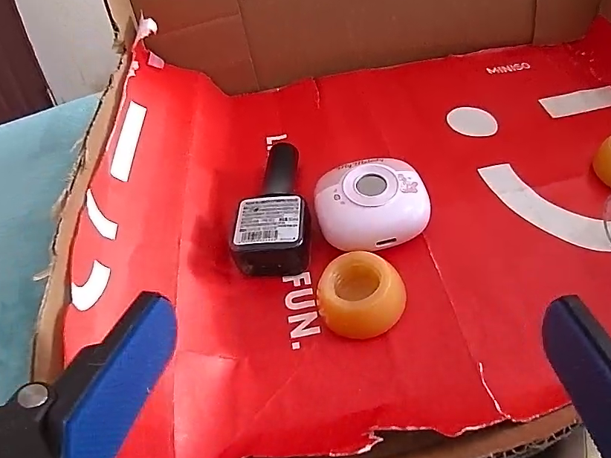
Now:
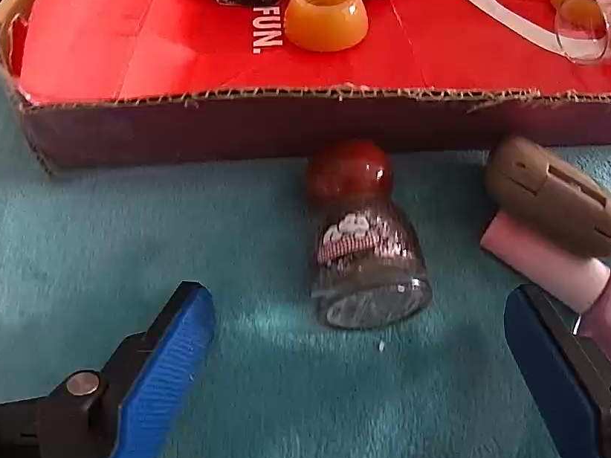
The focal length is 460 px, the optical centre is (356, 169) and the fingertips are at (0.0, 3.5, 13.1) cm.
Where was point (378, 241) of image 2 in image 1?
out of view
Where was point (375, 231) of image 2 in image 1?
out of view
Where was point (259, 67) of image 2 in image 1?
[301, 369]
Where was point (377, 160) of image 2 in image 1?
out of view
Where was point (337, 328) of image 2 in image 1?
out of view
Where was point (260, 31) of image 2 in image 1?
[295, 315]
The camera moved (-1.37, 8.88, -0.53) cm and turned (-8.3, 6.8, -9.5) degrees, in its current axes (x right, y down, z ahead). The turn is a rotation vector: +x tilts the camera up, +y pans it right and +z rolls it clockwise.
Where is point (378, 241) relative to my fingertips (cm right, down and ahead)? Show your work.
Match in image 1: out of view, so can't triangulate
Estimated depth ≈ 11.1 cm
Right of the camera = (x − centre x) × depth ÷ focal length = (378 − 356) × 11.1 ÷ 460 = 0.5 cm
Down from the camera = (y − centre y) × depth ÷ focal length = (241 − 169) × 11.1 ÷ 460 = 1.7 cm
Offset = (right, down, depth) − fingertips = (0.5, 1.7, 11.1) − (0.0, 3.5, 13.1) = (0.5, -1.8, -2.0) cm
Between the fingers? no
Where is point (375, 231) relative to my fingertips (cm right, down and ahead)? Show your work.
Match in image 1: out of view, so can't triangulate
Estimated depth ≈ 11.3 cm
Right of the camera = (x − centre x) × depth ÷ focal length = (375 − 356) × 11.3 ÷ 460 = 0.5 cm
Down from the camera = (y − centre y) × depth ÷ focal length = (231 − 169) × 11.3 ÷ 460 = 1.5 cm
Offset = (right, down, depth) − fingertips = (0.5, 1.5, 11.3) − (0.0, 3.5, 13.1) = (0.5, -2.0, -1.8) cm
Between the fingers? no
